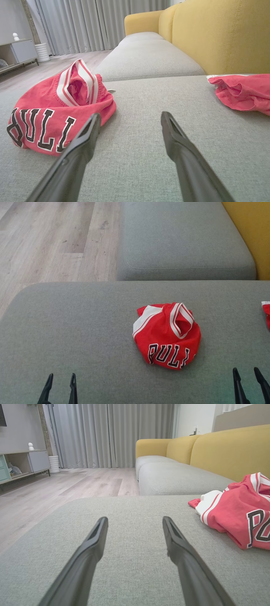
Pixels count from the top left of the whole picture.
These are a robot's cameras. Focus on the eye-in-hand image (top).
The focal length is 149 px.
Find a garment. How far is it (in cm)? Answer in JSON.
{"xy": [56, 111], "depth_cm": 21.6}
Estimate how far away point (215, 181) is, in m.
0.059
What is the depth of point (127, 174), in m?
0.192
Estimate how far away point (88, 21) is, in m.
3.491
